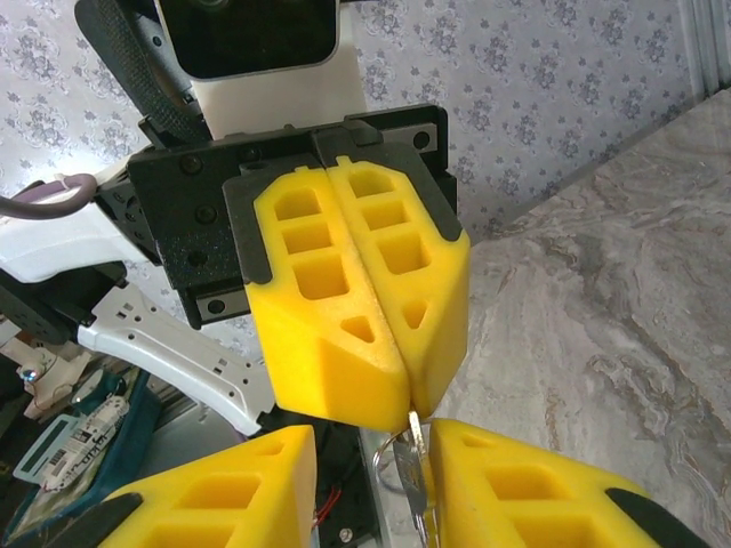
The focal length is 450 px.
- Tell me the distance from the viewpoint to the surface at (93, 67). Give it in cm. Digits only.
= 57.4
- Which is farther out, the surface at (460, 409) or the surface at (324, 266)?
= surface at (460, 409)
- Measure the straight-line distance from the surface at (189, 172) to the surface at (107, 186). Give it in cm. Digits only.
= 17.0
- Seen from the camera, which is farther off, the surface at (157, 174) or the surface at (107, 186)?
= surface at (107, 186)
